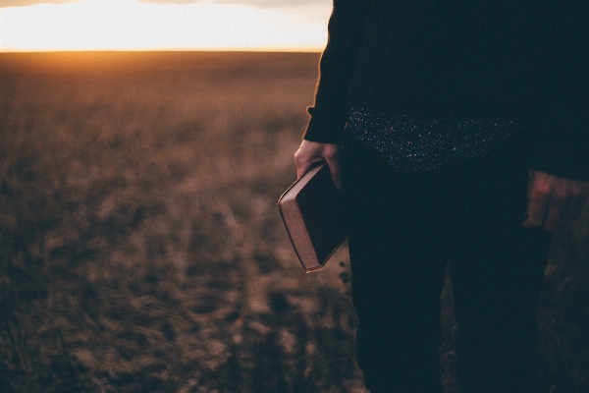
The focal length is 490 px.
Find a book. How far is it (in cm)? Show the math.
Location: (314, 217)
Edges: (312, 167), (315, 270)
Size in the image = √((315 − 312)² + (270 − 167)²) = 103 px
Real size ≈ 19.0 cm
Depth = focal length × real size / size in the image = 490 × 19.0 / 103 = 90.4 cm
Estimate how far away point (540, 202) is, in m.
0.72
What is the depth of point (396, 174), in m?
0.80
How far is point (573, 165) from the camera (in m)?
0.68
